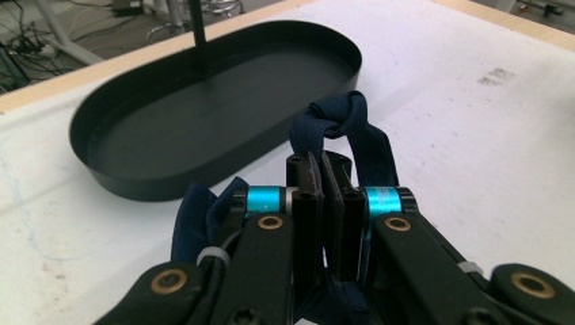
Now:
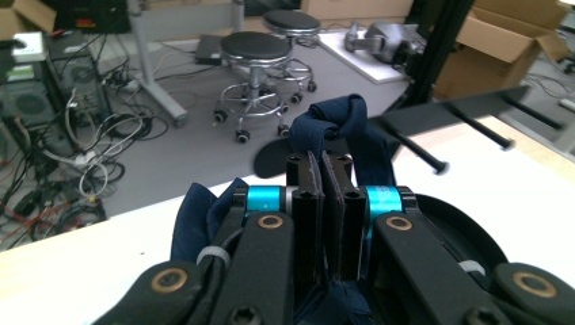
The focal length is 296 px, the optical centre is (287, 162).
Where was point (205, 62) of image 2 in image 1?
[125, 14]
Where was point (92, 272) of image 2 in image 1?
out of view
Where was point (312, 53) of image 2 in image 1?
out of view
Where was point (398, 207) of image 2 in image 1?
on the gripper
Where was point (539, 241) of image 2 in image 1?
[402, 46]
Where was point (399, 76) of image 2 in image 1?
out of view
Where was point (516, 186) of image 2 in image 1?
[391, 12]
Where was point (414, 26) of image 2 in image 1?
out of view
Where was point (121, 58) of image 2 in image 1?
[24, 24]
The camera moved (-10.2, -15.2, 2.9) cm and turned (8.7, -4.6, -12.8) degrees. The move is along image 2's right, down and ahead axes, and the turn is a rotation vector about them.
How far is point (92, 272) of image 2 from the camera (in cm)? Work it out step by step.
Same point in image 1: out of view, so can't triangulate
Depth ≈ 27.7 cm
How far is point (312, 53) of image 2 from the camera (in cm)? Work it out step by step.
Same point in image 1: out of view, so can't triangulate
Depth ≈ 248.3 cm
